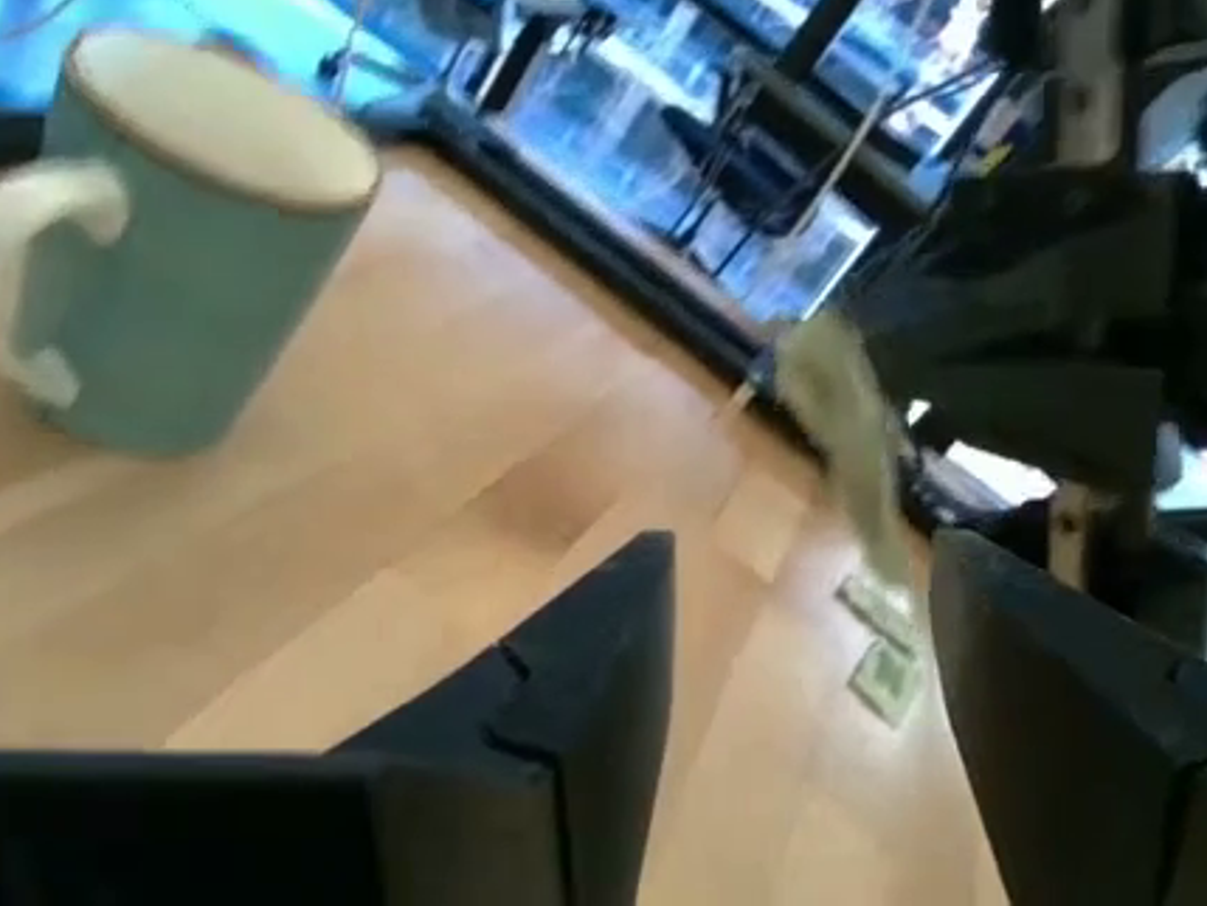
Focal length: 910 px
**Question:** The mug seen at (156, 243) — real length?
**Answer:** 13.5 centimeters

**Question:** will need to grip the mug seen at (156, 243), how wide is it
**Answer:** 9.1 centimeters

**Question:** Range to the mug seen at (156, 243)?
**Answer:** 26.6 centimeters

